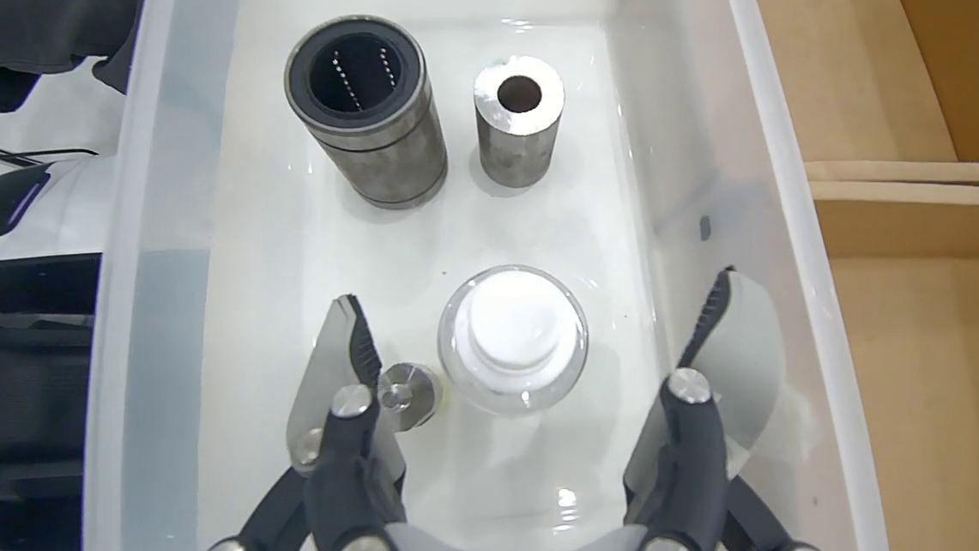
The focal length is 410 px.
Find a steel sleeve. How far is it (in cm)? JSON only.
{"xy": [516, 126], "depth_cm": 16.9}
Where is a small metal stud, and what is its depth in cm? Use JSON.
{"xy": [411, 391], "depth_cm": 14.9}
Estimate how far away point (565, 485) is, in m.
0.19
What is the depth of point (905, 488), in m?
0.20
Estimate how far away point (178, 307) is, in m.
0.12
